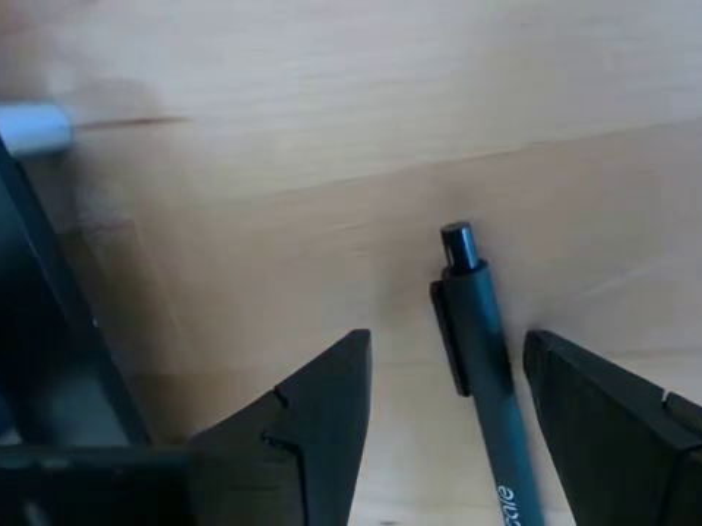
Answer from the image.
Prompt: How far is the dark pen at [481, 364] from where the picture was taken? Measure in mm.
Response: Approx. 96 millimeters.

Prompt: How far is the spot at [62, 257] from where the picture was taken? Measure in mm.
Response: Approx. 107 millimeters.

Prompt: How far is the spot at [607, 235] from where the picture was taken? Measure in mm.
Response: Approx. 82 millimeters.

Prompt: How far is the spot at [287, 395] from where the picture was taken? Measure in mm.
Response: Approx. 71 millimeters.

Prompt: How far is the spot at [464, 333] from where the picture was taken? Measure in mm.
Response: Approx. 95 millimeters.

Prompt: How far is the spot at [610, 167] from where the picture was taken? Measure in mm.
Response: Approx. 78 millimeters.

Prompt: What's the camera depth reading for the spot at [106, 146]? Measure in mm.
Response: Approx. 105 millimeters.

